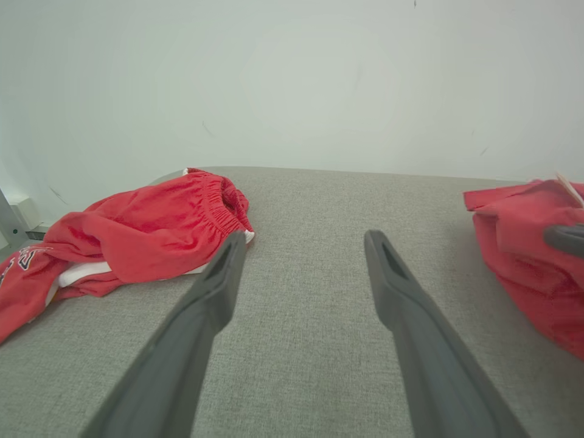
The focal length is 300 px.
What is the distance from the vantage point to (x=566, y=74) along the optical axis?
509 mm

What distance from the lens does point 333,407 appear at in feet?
0.566

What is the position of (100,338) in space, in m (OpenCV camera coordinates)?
(-0.146, 0.091, 0.221)

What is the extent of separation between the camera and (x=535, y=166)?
0.591 m

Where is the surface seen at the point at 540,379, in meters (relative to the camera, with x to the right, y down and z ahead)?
(0.163, 0.105, 0.177)

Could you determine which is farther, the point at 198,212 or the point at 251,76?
the point at 251,76

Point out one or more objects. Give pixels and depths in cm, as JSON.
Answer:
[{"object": "garment", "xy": [550, 286], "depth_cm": 18.9}]

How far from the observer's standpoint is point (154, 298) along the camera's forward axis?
24.8cm

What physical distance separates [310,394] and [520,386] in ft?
0.444

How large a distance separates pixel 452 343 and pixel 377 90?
598mm

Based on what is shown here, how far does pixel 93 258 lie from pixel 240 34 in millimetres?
498

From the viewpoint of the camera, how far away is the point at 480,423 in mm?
49

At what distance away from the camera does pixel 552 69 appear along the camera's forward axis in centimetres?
50.9

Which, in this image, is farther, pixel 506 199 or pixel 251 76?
pixel 251 76

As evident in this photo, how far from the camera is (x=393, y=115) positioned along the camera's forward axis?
0.591 meters

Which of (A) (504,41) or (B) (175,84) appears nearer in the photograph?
(A) (504,41)

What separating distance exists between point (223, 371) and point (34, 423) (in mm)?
118

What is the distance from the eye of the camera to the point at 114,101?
2.188ft
